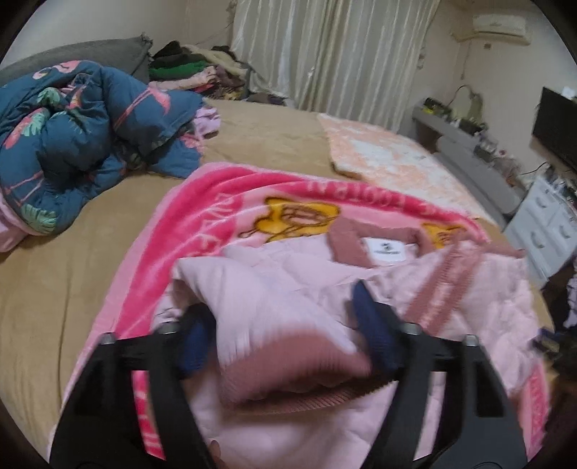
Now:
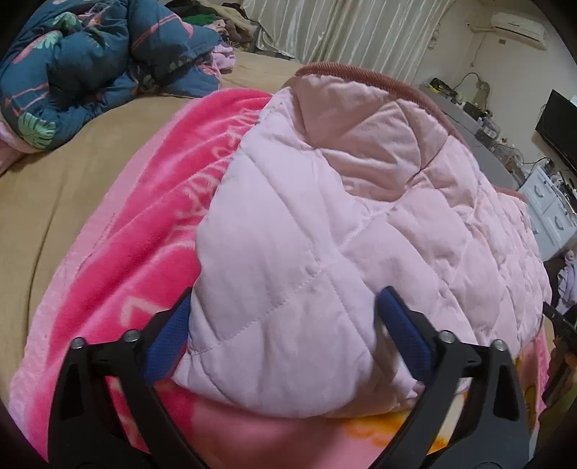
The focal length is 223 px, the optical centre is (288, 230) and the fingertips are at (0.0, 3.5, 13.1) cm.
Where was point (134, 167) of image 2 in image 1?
[126, 272]
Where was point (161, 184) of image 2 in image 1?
[149, 292]
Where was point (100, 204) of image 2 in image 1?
[103, 306]
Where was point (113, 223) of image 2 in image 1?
[115, 325]
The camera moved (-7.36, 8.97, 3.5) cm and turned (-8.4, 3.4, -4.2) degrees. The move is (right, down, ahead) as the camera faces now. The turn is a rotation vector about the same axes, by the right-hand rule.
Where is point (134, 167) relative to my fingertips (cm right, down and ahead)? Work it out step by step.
In image 1: (126, 272)
Lens distortion: too large to triangulate
Depth ~ 24.2 cm
Right of the camera ~ -20.9 cm
Down from the camera ~ -8.5 cm
Offset = (right, down, depth) - fingertips = (-20.9, -8.5, 24.2) - (0.0, 3.5, 13.1) = (-20.9, -12.0, 11.1) cm
Is that point where the fingertips would close? no
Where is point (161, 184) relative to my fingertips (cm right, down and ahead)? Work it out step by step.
In image 1: (149, 292)
Lens distortion: too large to triangulate
Depth ~ 23.0 cm
Right of the camera ~ -15.0 cm
Down from the camera ~ -5.4 cm
Offset = (right, down, depth) - fingertips = (-15.0, -5.4, 23.0) - (0.0, 3.5, 13.1) = (-15.0, -8.9, 9.9) cm
Is that point where the fingertips would close? no
